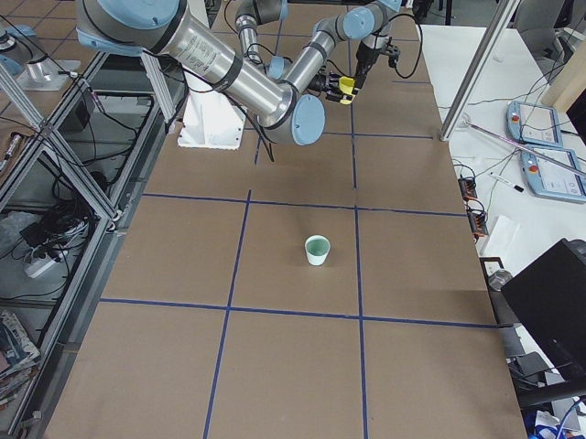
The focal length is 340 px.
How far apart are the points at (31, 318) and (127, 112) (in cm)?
162.9
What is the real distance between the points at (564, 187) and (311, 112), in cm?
125.4
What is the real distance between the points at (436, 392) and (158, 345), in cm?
76.9
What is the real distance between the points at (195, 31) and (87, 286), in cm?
182.6
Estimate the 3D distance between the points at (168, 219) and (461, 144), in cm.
133.3
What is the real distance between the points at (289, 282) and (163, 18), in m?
0.772
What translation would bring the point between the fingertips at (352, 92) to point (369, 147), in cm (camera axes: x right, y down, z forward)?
9.4, 18.9, 11.6
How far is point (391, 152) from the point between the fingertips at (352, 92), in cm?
29.5
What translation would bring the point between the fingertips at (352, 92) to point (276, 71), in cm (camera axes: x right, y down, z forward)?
-29.0, -5.0, -7.4
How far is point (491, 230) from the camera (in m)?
1.293
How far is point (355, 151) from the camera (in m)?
1.405
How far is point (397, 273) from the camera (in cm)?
109.0
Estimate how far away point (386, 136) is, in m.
1.458
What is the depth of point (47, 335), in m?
1.696
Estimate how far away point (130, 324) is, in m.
0.997
